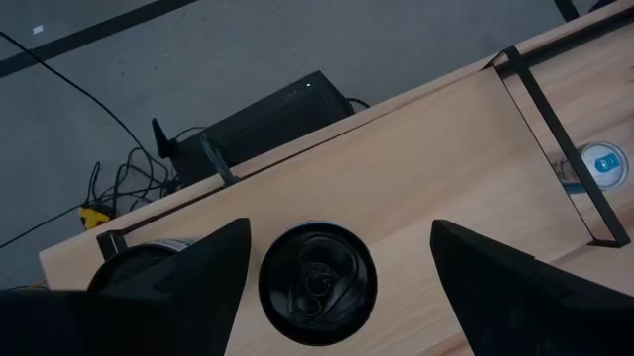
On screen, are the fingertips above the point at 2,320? yes
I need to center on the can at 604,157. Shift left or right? right
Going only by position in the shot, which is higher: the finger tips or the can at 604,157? the can at 604,157
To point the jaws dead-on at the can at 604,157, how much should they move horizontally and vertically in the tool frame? 0.287 m right, 0.035 m down
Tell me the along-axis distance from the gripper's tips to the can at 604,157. 0.225 m
